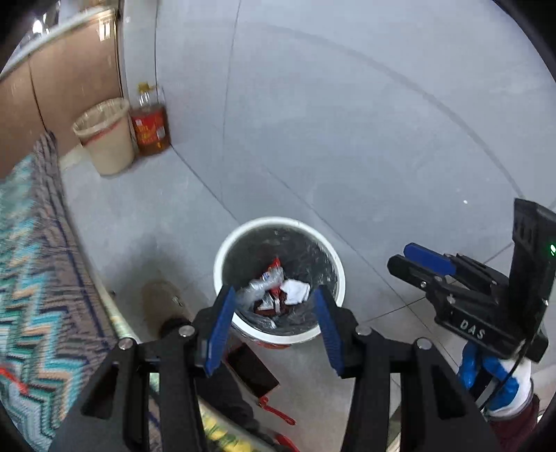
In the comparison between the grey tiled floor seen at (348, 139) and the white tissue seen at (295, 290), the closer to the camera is the grey tiled floor.
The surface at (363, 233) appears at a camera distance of 15 inches.
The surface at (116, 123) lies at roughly 22 inches from the camera.
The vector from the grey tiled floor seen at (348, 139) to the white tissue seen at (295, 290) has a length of 15 inches.
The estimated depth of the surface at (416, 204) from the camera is 10 inches.
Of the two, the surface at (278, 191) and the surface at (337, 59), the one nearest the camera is the surface at (337, 59).
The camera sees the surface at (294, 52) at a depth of 10 inches.
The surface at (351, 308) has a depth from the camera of 20 inches.
